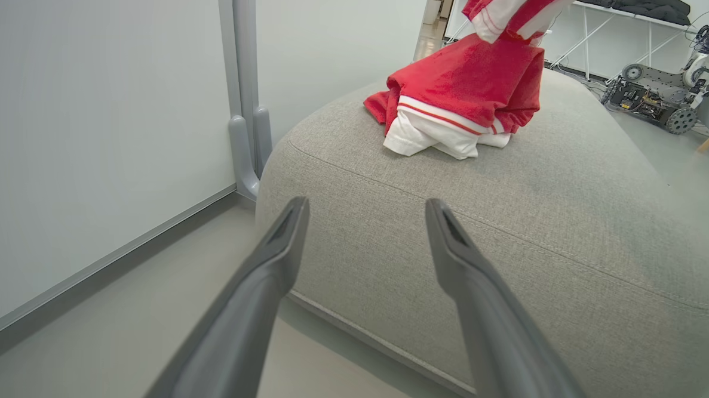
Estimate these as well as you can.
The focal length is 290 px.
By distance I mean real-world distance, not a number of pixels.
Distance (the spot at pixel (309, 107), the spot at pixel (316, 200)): 54.2cm
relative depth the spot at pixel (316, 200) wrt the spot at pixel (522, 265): 6.8cm
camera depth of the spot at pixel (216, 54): 49.9cm
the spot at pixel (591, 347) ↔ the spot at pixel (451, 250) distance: 28.8cm
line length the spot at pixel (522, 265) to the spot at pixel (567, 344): 8.7cm
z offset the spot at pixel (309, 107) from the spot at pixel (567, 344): 54.0cm
